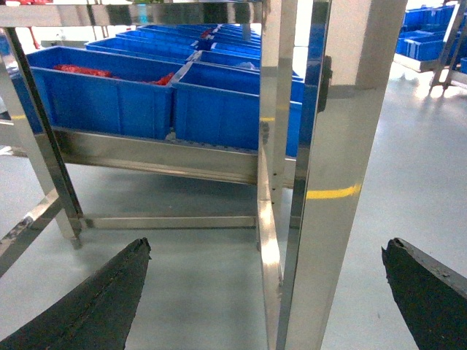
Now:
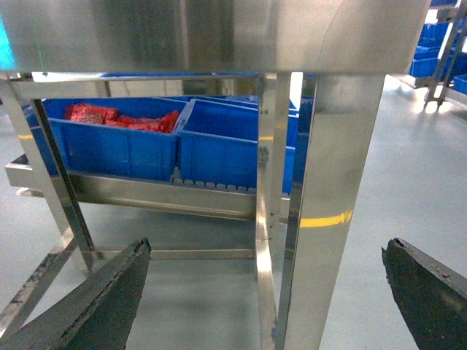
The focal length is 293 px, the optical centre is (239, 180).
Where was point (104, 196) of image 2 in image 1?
[93, 156]
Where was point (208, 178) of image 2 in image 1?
[206, 139]
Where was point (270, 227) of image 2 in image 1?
[273, 190]
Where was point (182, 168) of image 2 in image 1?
[177, 127]
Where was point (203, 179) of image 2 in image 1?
[201, 141]
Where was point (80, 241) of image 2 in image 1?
[67, 207]
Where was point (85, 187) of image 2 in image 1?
[72, 146]
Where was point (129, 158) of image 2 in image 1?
[120, 113]
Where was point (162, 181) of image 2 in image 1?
[156, 139]
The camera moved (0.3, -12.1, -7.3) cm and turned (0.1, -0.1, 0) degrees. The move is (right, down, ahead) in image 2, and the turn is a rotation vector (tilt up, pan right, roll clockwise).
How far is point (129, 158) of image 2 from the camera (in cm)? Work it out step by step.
Same point in image 1: (120, 113)
Lens distortion: small
Corrected for the turn = (120, 113) rotated by (-0.1, 0.1, 0) degrees = (121, 114)
Shift in y = 114 - 158 = -44 px
Pixels from centre = 114 - 180 = -66 px
Depth = (focal length * move down - pixels from centre * move ahead) / shift = (293 * (-12.1) - (-66) * (-7.3)) / (-44) = (-3545.3 - 481.8) / (-44) = -4027.1 / (-44) = 91.5 cm
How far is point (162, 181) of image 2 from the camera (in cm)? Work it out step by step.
Same point in image 1: (156, 139)
Lens distortion: small
Corrected for the turn = (156, 139) rotated by (-0.1, 0.1, 0) degrees = (157, 140)
Shift in y = 140 - 181 = -41 px
Pixels from centre = 140 - 180 = -40 px
Depth = (focal length * move down - pixels from centre * move ahead) / shift = (293 * (-12.1) - (-40) * (-7.3)) / (-41) = (-3545.3 - 292) / (-41) = -3837.3 / (-41) = 93.6 cm
